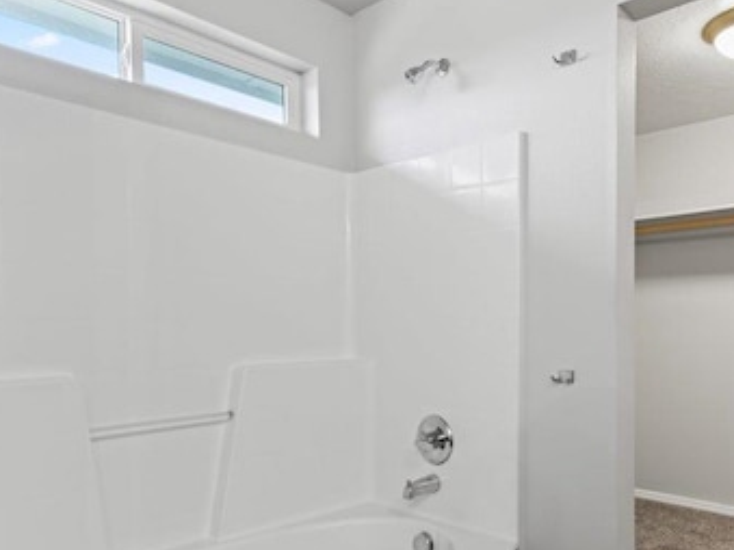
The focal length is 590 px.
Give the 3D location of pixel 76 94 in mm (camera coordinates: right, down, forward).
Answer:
(-807, -512, 1986)

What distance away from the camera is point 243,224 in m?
2.24

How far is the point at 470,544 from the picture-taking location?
1.80 meters

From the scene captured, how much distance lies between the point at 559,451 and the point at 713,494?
2247 millimetres

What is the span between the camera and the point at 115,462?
1883 mm

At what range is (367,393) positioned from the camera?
2426mm

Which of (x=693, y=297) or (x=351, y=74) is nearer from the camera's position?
(x=351, y=74)

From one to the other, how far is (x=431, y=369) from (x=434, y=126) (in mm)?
904

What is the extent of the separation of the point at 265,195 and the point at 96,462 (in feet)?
3.38

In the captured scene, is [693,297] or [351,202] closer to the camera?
[351,202]

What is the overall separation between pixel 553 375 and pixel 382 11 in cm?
164

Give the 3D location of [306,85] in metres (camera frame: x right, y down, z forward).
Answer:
(-0.21, -0.76, 2.58)

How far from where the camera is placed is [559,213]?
1778 millimetres

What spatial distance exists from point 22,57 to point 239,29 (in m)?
0.71

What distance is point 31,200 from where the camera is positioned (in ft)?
6.04

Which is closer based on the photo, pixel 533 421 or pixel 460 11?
pixel 533 421

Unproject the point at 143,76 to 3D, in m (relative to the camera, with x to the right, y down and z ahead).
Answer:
(-0.70, -0.64, 2.21)

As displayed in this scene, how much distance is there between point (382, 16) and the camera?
8.23 ft

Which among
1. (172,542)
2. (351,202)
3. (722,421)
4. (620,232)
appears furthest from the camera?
(722,421)

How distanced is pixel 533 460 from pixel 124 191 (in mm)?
1517

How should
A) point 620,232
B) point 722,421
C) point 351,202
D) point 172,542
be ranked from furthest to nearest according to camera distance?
point 722,421
point 351,202
point 172,542
point 620,232

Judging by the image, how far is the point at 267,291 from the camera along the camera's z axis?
7.49 feet

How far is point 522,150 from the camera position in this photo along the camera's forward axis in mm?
1880
